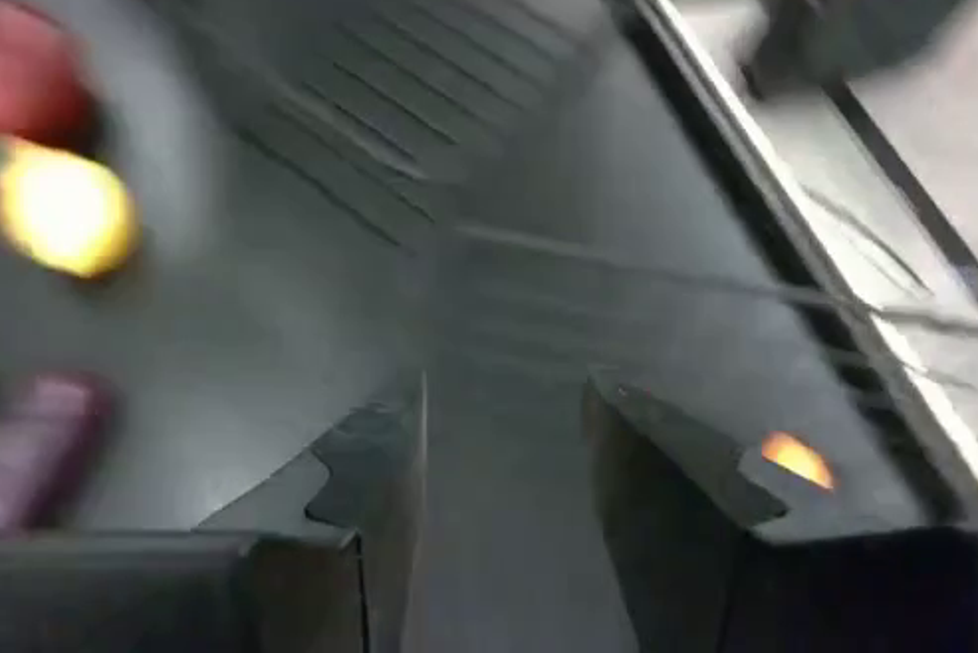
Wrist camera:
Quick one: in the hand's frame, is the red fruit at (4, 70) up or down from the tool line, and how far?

Up: 4.6 cm.

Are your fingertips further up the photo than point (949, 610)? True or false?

True.

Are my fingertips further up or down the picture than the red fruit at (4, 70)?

Down.

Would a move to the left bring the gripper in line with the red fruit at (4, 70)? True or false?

True.

